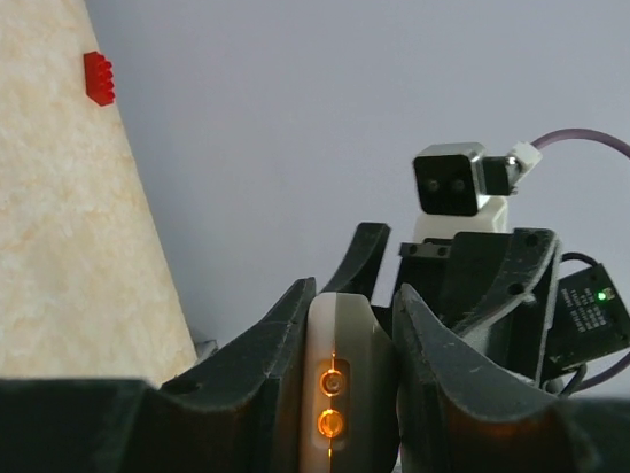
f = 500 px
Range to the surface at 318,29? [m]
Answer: 0.754m
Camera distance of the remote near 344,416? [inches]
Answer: 4.0in
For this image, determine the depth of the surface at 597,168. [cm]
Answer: 73.8cm
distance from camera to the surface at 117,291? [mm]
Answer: 621mm
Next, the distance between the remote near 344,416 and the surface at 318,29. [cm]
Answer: 74.3cm
